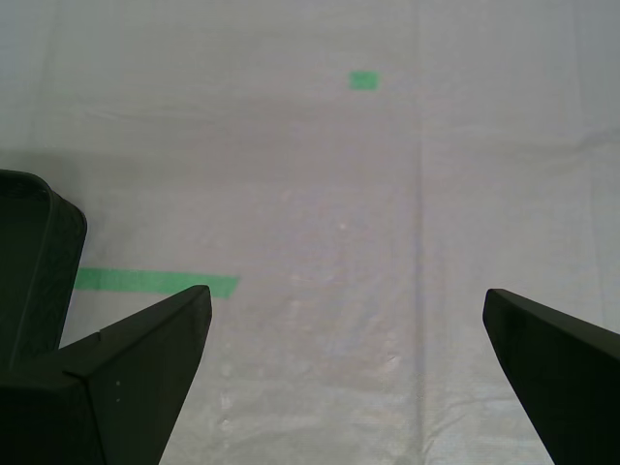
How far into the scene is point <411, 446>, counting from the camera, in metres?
0.313 metres

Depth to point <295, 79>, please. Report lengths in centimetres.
38.5 centimetres

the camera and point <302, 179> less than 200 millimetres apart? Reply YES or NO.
NO

